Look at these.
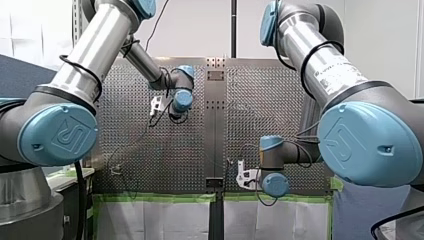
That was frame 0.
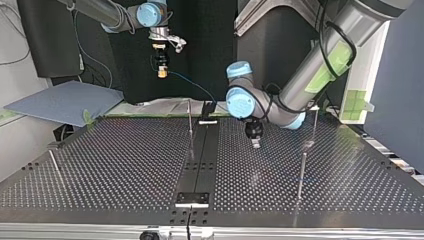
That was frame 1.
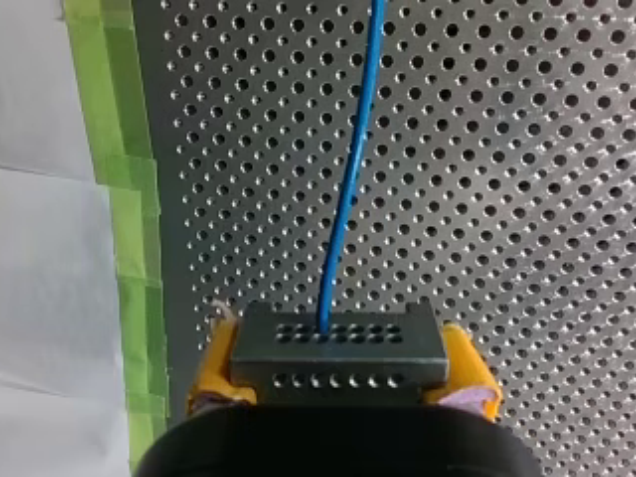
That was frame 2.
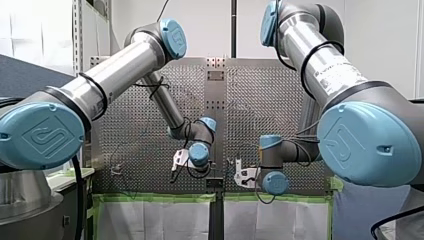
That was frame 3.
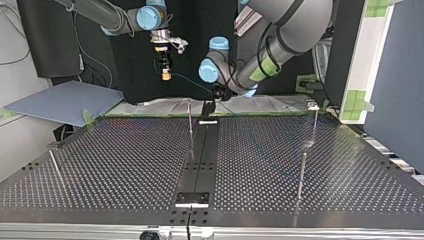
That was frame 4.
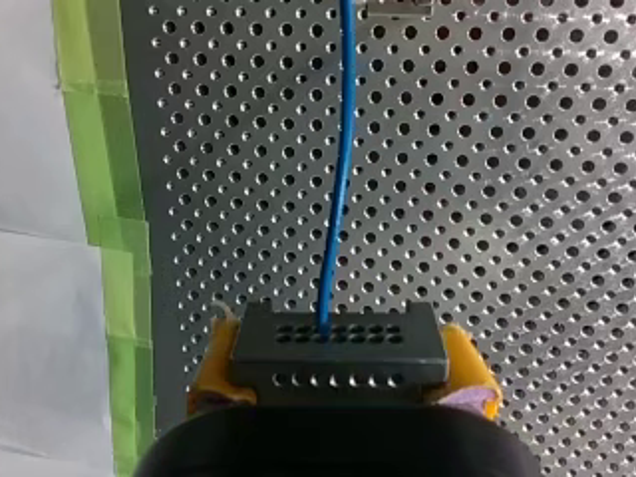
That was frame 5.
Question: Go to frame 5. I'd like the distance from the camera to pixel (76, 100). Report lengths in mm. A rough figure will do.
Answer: 438

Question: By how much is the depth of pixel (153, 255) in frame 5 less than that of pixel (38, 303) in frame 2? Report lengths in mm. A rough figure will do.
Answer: 84

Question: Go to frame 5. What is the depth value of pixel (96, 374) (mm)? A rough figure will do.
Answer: 530

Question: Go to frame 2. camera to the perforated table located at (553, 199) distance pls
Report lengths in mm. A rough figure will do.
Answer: 417

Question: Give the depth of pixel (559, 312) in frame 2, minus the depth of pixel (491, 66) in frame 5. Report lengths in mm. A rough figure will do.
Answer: 78

